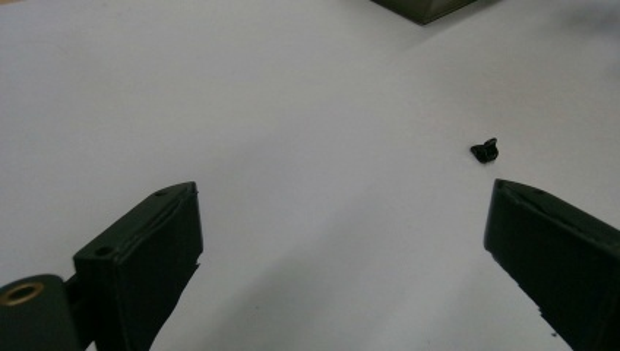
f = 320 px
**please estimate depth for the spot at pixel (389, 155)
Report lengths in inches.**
About 7.8in from the camera.

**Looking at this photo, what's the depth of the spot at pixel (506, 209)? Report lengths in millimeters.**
About 83mm from the camera.

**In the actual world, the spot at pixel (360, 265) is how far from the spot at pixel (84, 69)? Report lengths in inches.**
That's roughly 9.2in.

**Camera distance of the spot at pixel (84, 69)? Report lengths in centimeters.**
It's roughly 22.5cm from the lens.

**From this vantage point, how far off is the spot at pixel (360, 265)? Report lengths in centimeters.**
Its depth is about 15.0cm.

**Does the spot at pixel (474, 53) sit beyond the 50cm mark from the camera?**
Nope.

